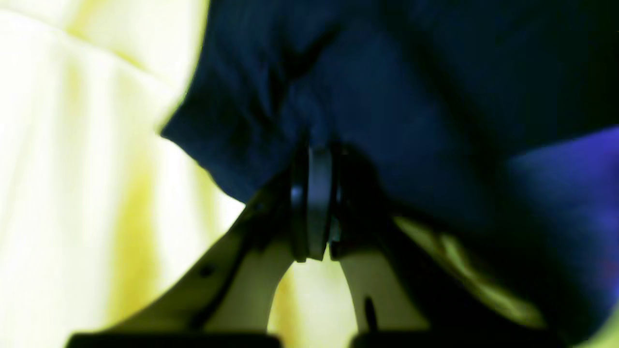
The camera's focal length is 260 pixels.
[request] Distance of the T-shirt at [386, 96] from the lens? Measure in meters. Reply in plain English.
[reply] In camera coordinates, the T-shirt at [386, 96] has a depth of 0.120 m.
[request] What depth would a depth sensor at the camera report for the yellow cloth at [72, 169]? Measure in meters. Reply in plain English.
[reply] The yellow cloth at [72, 169] appears at a camera distance of 0.172 m.
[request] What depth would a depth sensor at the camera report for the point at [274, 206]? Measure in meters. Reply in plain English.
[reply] Seen from the camera, the point at [274, 206] lies at a depth of 0.085 m.
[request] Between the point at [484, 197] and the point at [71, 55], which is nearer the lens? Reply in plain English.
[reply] Comparing the point at [71, 55] with the point at [484, 197], the nearer to the camera is the point at [484, 197].
